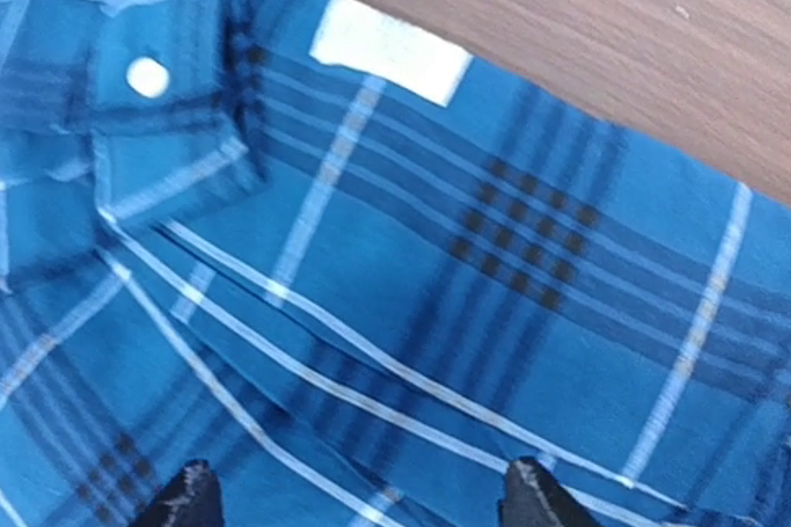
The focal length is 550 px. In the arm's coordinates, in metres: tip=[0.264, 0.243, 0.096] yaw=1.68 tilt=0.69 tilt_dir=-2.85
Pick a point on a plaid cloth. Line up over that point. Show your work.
Plaid cloth: at (320, 281)
Spot straight below the gripper: (392, 438)
Offset right in the picture ≈ -0.021 m
Offset up in the picture ≈ 0.047 m
Picture right, in the arm's axes = (cos(yaw), sin(yaw)) = (cos(1.68), sin(1.68)) = (-0.109, 0.994)
Picture up, in the arm's axes = (-sin(yaw), cos(yaw)) = (-0.994, -0.109)
Move = offset right * picture right + offset up * picture up = -0.021 * (-0.109, 0.994) + 0.047 * (-0.994, -0.109) = (-0.044, -0.026) m
Target = tip + move = (0.264, 0.243) + (-0.044, -0.026) = (0.220, 0.217) m
Distance to move = sqrt((-0.044)^2 + (-0.026)^2) = 0.051 m
Lined up before the move (within 0.02 m)? 0.051 >= 0.02, so no
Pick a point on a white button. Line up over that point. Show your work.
White button: at (145, 75)
Spot straight below the gripper: (392, 438)
Offset right in the picture ≈ -0.085 m
Offset up in the picture ≈ 0.121 m
Picture right, in the arm's axes = (cos(yaw), sin(yaw)) = (cos(1.68), sin(1.68)) = (-0.109, 0.994)
Picture up, in the arm's axes = (-sin(yaw), cos(yaw)) = (-0.994, -0.109)
Move = offset right * picture right + offset up * picture up = -0.085 * (-0.109, 0.994) + 0.121 * (-0.994, -0.109) = (-0.111, -0.098) m
Target = tip + move = (0.264, 0.243) + (-0.111, -0.098) = (0.153, 0.145) m
Distance to move = sqrt((-0.111)^2 + (-0.098)^2) = 0.148 m
Lined up before the move (within 0.02 m)? 0.148 >= 0.02, so no
